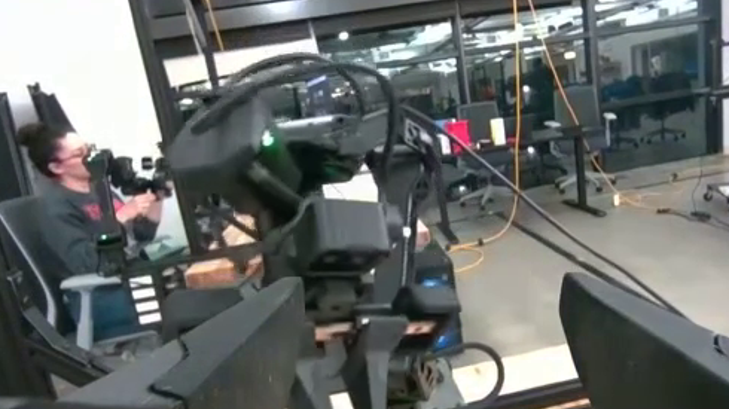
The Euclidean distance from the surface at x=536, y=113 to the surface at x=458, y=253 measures 1.66 metres.
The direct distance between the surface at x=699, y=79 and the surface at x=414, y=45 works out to 2.79 metres.
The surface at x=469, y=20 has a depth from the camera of 4.55 metres.
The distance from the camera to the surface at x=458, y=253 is 3.82 metres.
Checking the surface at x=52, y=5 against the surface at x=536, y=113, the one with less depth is the surface at x=52, y=5.
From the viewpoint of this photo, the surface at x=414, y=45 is 4.62 metres away.
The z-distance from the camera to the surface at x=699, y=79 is 4.47 metres.
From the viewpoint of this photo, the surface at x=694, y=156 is 4.58 metres away.
